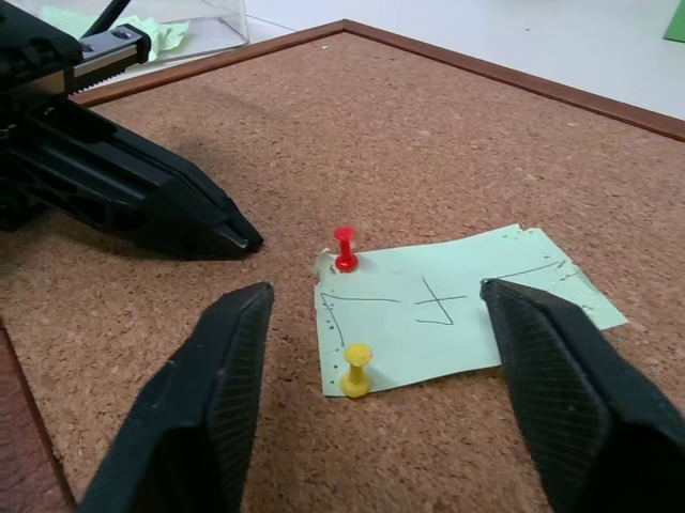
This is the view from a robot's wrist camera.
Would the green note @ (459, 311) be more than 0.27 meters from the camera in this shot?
No.
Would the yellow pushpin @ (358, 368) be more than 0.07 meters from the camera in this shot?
Yes.
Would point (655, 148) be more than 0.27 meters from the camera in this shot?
No.
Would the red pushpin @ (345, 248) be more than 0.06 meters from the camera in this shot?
Yes.
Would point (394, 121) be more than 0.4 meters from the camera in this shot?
No.
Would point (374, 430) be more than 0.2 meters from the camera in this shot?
No.
